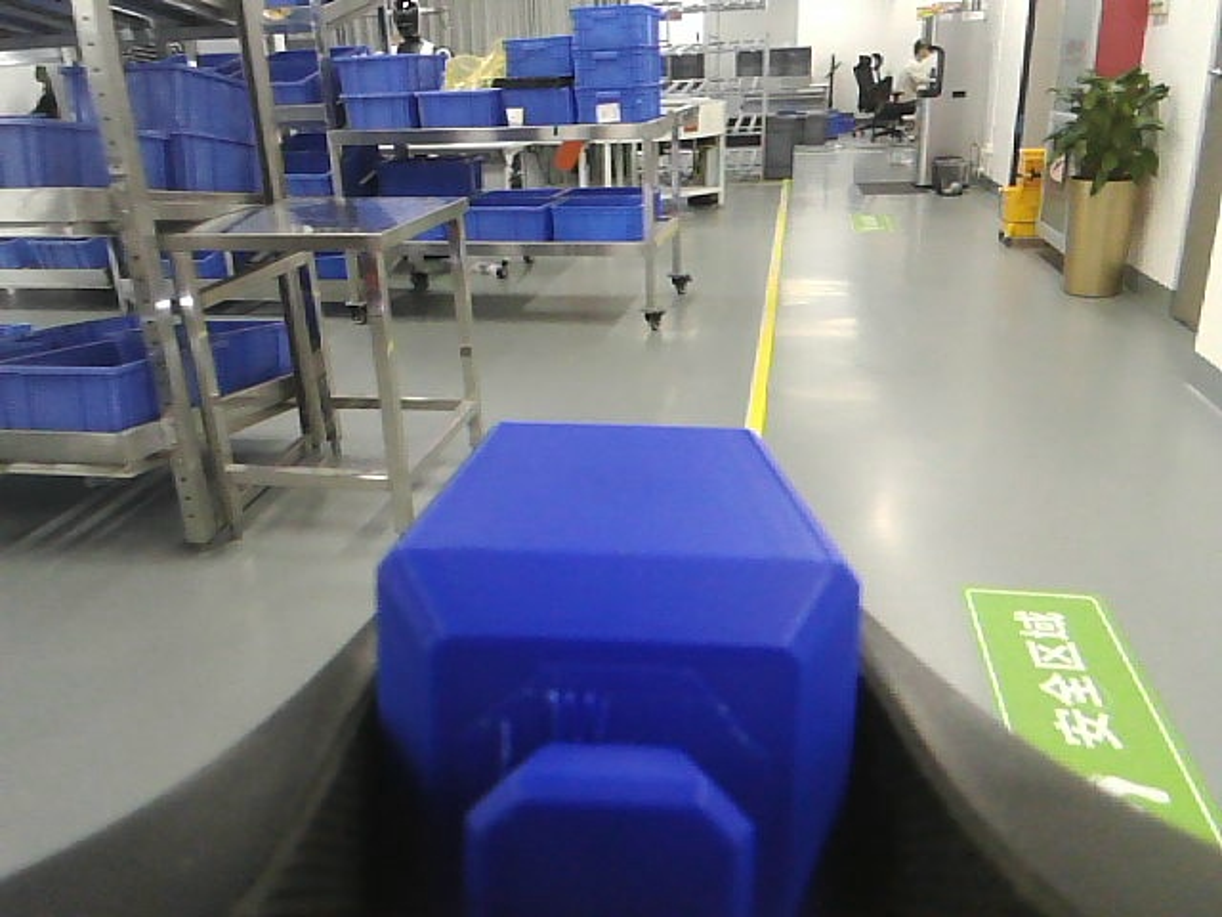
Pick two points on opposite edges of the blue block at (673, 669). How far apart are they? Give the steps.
Physical span: about 4.6 cm
Opposite edges: (377, 669), (858, 669)
Span in the image = 858 - 377 = 481 px
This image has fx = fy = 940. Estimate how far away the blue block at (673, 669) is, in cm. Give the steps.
Depth = focal length * physical span / span in the image = 940 * 4.6 / 481 = 9.0 cm
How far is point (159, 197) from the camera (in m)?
2.20
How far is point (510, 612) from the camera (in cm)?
8.2
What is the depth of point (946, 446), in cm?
282.8
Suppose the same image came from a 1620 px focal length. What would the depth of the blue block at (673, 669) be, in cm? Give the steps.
Depth = focal length * physical span / span in the image = 1620 * 4.6 / 481 = 15.5 cm
